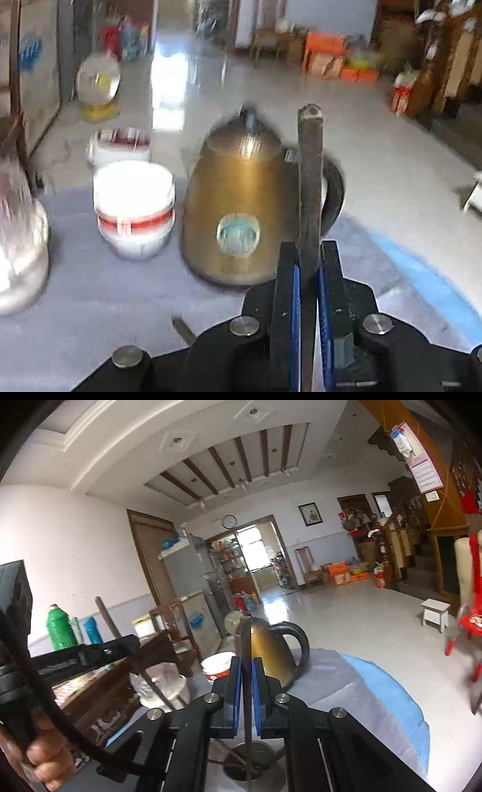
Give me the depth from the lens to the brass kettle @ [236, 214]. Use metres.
0.430
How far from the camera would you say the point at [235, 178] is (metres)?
0.420
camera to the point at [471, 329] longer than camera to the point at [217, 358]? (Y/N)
Y
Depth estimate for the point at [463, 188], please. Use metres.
1.988
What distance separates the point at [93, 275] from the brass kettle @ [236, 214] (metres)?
0.235
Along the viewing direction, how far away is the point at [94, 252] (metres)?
0.533
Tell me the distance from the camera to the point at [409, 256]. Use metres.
0.571
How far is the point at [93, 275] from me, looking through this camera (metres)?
0.495
